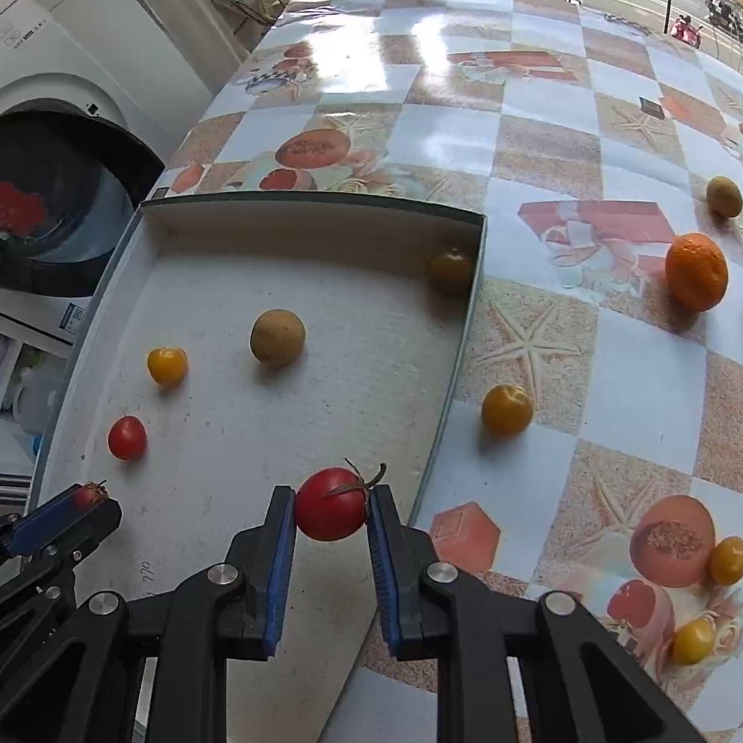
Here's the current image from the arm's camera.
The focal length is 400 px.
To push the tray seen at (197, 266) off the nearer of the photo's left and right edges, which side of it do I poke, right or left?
right
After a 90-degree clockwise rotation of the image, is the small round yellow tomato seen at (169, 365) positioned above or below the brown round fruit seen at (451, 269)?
above
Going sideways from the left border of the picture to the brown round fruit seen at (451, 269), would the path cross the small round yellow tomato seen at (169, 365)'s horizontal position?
yes
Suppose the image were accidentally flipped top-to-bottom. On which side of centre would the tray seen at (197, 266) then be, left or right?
left
